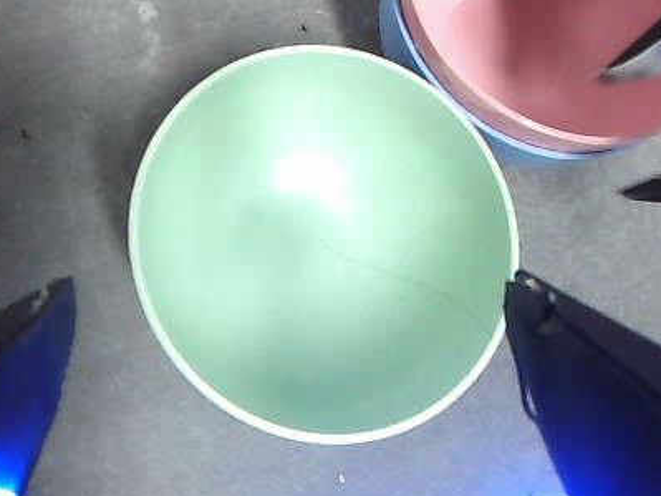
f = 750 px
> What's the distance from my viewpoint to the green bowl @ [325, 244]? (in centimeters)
About 35 centimeters
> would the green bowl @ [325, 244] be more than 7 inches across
No
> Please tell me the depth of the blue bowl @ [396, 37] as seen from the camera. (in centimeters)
About 34 centimeters
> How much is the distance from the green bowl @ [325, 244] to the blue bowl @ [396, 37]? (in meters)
About 0.10 meters
